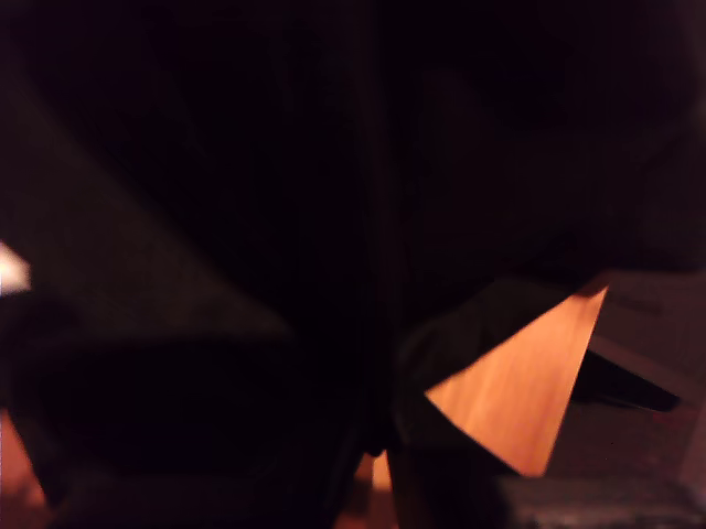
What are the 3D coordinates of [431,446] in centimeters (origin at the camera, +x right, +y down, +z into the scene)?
(1.2, 3.0, 8.7)

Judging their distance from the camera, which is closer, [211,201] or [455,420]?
[211,201]

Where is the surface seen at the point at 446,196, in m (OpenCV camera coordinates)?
(0.029, -0.028, 0.178)

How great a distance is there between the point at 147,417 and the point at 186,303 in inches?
1.48

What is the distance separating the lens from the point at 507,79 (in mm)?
178

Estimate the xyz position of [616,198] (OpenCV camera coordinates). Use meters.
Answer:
(0.096, -0.029, 0.192)

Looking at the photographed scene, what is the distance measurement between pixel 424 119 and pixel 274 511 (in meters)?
0.147

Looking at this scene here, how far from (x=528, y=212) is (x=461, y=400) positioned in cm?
8.2

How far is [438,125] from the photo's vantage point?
0.574 feet

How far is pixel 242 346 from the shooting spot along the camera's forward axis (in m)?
0.162

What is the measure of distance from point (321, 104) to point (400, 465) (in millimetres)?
116

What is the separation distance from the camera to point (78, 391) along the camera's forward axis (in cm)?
15.3

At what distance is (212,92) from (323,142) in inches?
1.48

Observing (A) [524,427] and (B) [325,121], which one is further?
(A) [524,427]

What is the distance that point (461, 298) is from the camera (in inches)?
7.21

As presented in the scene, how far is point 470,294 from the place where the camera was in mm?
184

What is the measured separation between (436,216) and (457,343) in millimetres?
49

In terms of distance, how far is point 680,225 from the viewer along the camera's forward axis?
0.201m

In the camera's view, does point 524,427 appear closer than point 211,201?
No

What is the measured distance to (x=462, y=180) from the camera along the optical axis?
179 millimetres

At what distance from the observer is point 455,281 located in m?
0.181
